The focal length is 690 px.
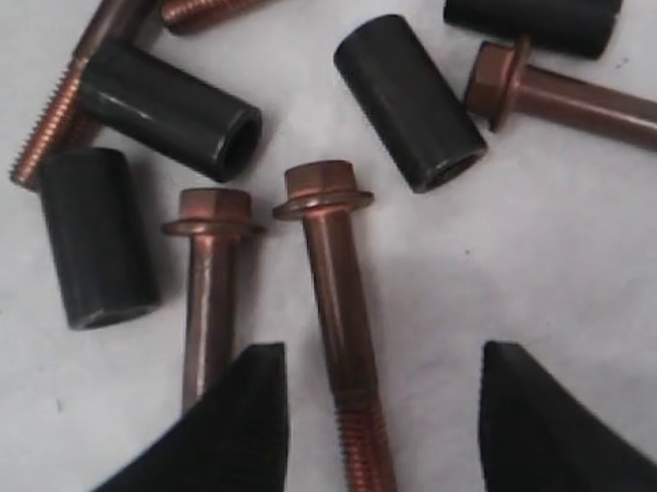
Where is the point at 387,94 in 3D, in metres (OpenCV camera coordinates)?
(0.012, -0.030, 0.136)

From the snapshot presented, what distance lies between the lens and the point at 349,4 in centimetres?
15.5

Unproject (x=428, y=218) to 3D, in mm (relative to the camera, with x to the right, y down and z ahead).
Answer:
(22, -6, 148)

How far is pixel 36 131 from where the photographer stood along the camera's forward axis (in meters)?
0.152

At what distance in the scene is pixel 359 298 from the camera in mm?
141

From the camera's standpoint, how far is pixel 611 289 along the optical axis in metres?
0.141

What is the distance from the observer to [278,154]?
15.4 cm

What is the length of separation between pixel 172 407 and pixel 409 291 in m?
0.056

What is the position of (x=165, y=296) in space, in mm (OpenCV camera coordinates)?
(-35, 11, 153)

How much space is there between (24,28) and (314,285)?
0.093 m

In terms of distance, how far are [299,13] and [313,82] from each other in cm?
1.7

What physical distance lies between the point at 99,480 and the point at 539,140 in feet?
0.384

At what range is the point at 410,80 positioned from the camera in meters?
0.135

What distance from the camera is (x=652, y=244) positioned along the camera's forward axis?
14.0 centimetres

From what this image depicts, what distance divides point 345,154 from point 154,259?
0.048 meters

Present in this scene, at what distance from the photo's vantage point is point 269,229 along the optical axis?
0.500 feet

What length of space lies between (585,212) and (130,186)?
3.78 inches

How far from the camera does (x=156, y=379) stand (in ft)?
0.497

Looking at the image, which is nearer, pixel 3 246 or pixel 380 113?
pixel 380 113
